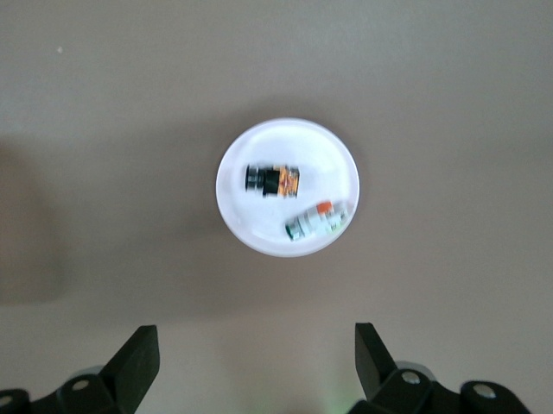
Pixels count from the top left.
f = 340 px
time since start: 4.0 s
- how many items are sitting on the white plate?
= two items
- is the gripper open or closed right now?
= it's open
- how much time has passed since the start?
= 4.0 s
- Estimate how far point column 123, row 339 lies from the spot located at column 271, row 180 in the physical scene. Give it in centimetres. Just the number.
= 37.4
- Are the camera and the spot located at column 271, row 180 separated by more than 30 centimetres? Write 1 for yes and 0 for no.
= 1
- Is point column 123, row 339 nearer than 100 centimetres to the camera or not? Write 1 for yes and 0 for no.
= 1
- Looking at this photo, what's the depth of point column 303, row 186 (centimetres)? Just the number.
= 45.0
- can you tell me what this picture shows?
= a round white plate with two small cylindrical items on it sits on a plain greyish surface, with two black gripper fingers at the bottom of the view.
